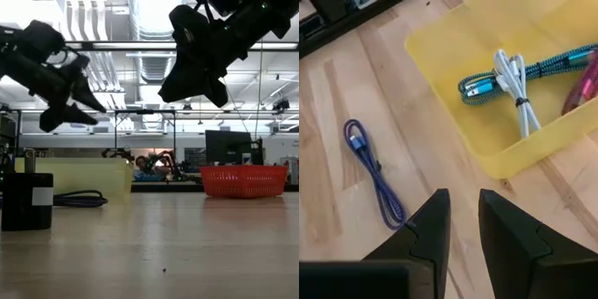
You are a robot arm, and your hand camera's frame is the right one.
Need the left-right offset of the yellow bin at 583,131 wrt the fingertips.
Right 12.0 cm
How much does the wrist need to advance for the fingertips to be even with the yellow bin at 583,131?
About 15.7 cm
